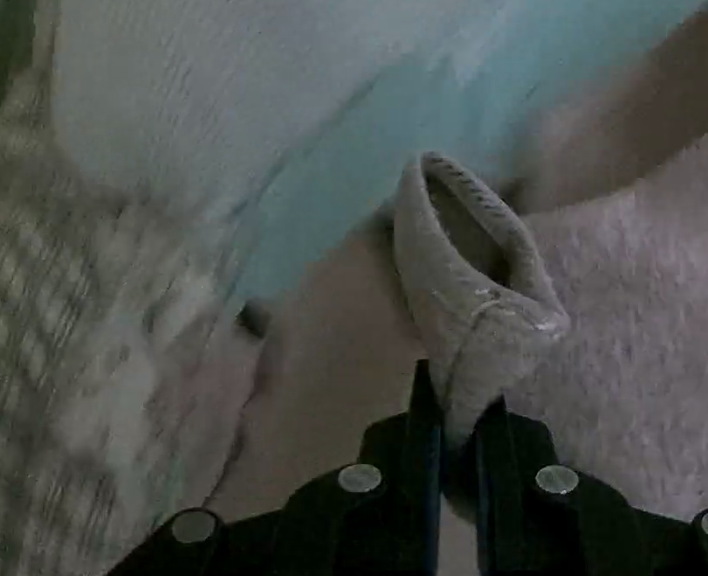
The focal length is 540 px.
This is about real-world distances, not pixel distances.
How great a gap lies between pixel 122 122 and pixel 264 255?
249 millimetres

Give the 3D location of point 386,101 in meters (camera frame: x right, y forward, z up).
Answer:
(0.023, 0.401, 0.143)

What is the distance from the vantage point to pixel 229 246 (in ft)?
2.261

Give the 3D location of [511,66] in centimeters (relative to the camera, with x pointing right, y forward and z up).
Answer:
(8.6, 27.6, 12.4)

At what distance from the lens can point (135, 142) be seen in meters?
0.629

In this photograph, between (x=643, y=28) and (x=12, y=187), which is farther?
(x=12, y=187)

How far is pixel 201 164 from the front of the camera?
2.054 ft

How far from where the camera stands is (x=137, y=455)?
2.119ft

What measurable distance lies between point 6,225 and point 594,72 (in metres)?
0.795

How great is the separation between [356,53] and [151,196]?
1.486 ft

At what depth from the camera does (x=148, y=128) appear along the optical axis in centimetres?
59.4

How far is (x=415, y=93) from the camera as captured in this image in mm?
360

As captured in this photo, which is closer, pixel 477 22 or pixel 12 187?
pixel 477 22

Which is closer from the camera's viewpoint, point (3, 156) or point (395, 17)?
point (395, 17)

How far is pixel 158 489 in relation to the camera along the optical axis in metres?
0.646

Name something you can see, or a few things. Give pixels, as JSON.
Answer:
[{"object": "sleeve cuff", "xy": [475, 290]}]

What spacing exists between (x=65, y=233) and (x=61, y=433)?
0.298 metres

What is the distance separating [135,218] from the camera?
80.4 centimetres
